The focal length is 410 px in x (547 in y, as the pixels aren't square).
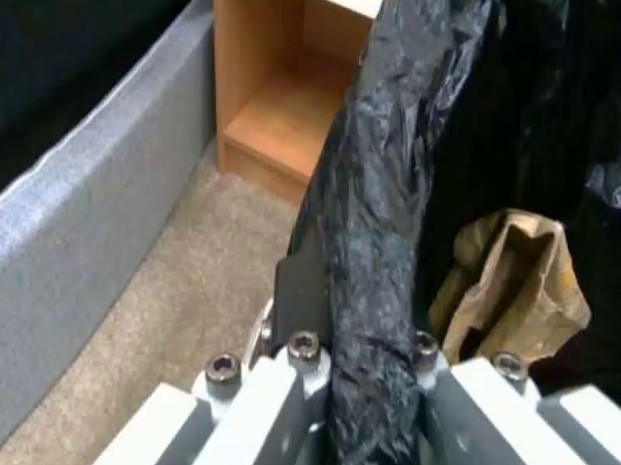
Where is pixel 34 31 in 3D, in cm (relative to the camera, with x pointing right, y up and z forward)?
(-26.7, 14.6, 38.6)

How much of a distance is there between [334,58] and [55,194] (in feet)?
1.923

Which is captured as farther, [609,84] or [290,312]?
[609,84]

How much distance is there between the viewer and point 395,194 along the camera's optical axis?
106 millimetres

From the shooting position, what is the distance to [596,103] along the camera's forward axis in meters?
0.182

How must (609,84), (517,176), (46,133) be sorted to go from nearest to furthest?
(609,84)
(517,176)
(46,133)

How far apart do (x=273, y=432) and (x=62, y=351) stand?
0.499 metres

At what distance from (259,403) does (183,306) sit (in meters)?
0.517

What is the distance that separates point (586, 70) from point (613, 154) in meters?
0.038

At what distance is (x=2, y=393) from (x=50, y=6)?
0.302 metres

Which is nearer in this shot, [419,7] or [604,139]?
[419,7]

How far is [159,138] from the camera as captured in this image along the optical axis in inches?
21.93

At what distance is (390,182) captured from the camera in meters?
0.107

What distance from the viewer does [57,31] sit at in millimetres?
410

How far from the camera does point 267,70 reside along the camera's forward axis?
749mm

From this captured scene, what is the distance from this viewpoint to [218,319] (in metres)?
0.562

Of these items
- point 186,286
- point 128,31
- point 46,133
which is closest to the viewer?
point 46,133

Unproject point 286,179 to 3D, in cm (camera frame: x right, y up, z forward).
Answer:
(-4.0, 6.6, 67.7)

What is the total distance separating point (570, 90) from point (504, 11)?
0.055 m

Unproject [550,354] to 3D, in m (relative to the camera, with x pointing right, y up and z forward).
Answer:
(0.144, -0.055, 0.243)

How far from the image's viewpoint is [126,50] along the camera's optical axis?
0.505 meters

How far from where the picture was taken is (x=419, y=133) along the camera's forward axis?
0.112 meters
